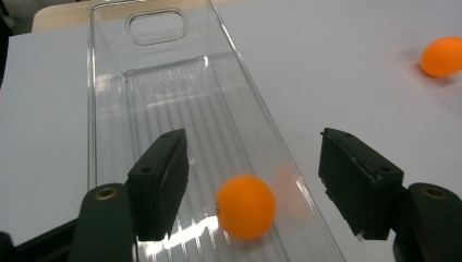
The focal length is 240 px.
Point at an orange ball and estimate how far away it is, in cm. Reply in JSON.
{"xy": [441, 55], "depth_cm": 23.8}
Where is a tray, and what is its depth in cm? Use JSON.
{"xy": [170, 83], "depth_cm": 24.6}
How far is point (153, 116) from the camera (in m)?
0.225
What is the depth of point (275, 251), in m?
0.165
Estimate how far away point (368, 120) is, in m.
0.228
